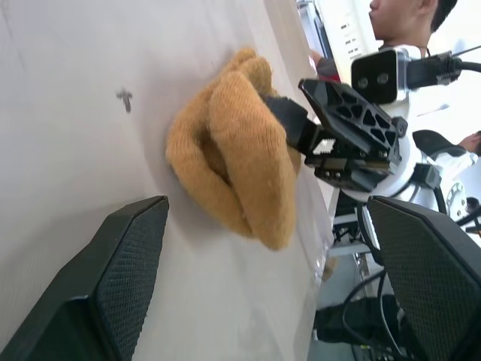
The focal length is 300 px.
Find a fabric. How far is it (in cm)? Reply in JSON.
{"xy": [231, 158], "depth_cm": 11.5}
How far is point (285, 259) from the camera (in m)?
0.20
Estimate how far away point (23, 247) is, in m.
0.07
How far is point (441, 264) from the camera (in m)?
0.06
